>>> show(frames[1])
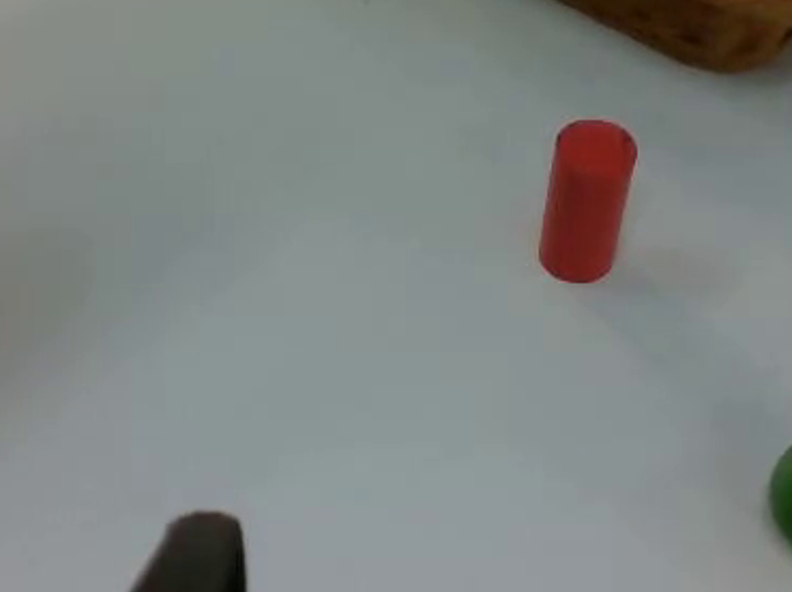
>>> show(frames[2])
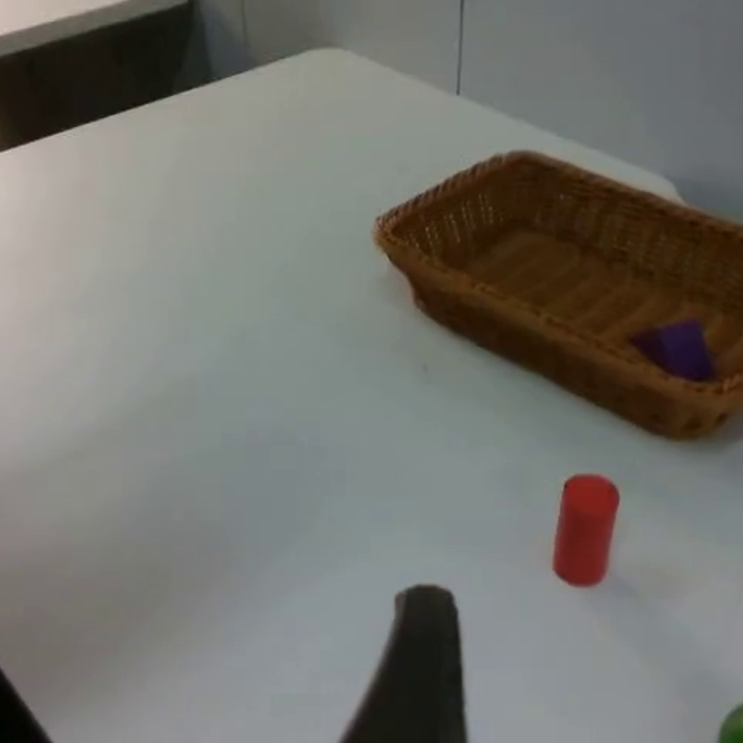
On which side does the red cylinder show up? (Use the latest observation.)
Right
